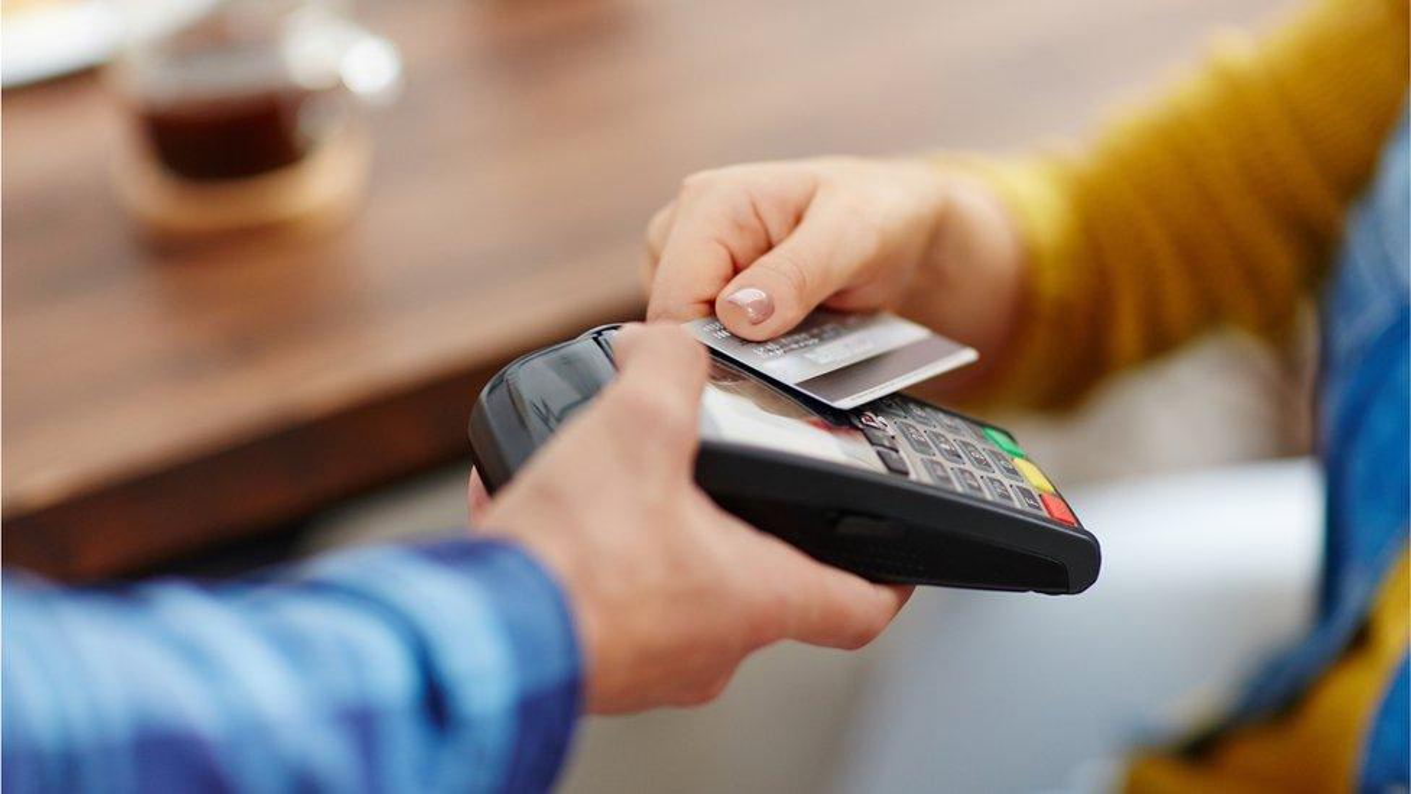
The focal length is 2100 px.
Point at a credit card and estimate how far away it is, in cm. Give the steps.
Pixel: (842, 356)
Opposite edges: (691, 333), (975, 359)
Span in pixels = sqrt((975 - 691)^2 + (359 - 333)^2) = 285 px
Actual span ≈ 7.7 cm
Distance = focal length * actual span / span in pixels = 2100 * 7.7 / 285 = 56.7 cm
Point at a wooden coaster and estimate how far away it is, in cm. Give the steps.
Pixel: (249, 195)
Opposite edges: (127, 207), (365, 178)
Span in pixels = sqrt((365 - 127)^2 + (207 - 178)^2) = 240 px
Actual span ≈ 9.8 cm
Distance = focal length * actual span / span in pixels = 2100 * 9.8 / 240 = 85.8 cm
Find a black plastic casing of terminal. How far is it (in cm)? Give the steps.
Pixel: (800, 491)
Opposite edges: (483, 391), (1090, 582)
Span in pixels = sqrt((1090 - 483)^2 + (582 - 391)^2) = 636 px
Actual span ≈ 15.5 cm
Distance = focal length * actual span / span in pixels = 2100 * 15.5 / 636 = 51.2 cm
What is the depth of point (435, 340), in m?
0.783
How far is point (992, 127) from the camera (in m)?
0.909
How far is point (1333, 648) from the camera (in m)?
0.723
